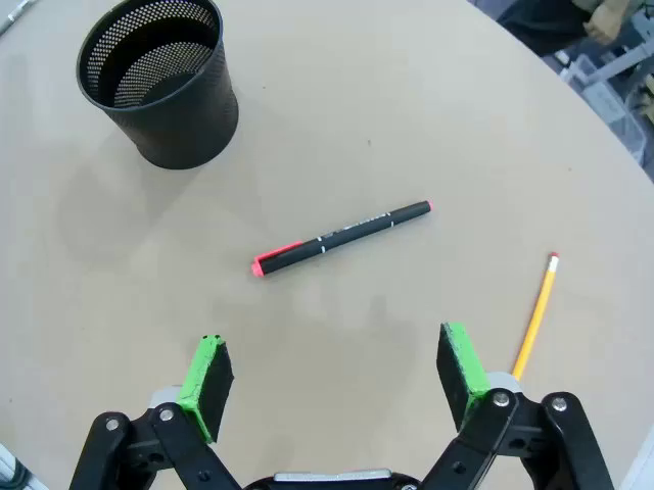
(1) I need the actual distance from the yellow pencil located at (536, 315) to the pink-red cap located at (258, 268), not the on-screen one. I need it in inches. Use a full sentence.
Solution: The distance of the yellow pencil located at (536, 315) from the pink-red cap located at (258, 268) is about 8.7 inches.
(2) In this picture, how far from the camera is the yellow pencil located at (536, 315)? I need it in inches. Use a full sentence.
Solution: The picture puts the yellow pencil located at (536, 315) at a depth of 10.5 inches.
(3) what is distance of the spot at (364, 451) to the camera
I need it in inches. Tell me briefly.
Solution: The camera depth at the spot at (364, 451) is 9.6 inches.
(4) Need depth of the pink-red cap located at (258, 268) from the camera. I need it in inches. Use a full sentence.
Solution: Measured from the camera, the pink-red cap located at (258, 268) is 9.3 inches away.
(5) closer to camera: the spot at (635, 382) or the spot at (358, 453)? Use a full sentence.
Solution: Checking the spot at (635, 382) against the spot at (358, 453), the one with less depth is the spot at (358, 453).
(6) Compute the norm of the vector from the spot at (364, 451) to the pen holder located at (158, 83). I need it in inches. Use a full sentence.
Solution: A string stretched from the spot at (364, 451) to the pen holder located at (158, 83) would measure 12.2 inches.
